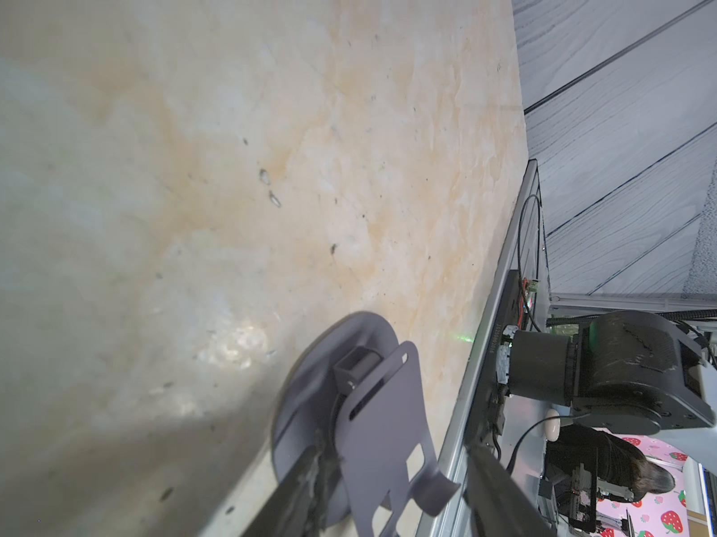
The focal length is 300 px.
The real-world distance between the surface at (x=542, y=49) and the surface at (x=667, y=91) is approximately 15 cm.
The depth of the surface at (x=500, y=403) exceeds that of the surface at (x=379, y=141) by 12 cm.
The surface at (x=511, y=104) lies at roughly 34 cm from the camera.
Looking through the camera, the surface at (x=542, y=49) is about 37 cm away.
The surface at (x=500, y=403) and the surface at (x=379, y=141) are 25 cm apart.
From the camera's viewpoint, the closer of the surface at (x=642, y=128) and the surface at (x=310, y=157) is the surface at (x=310, y=157).
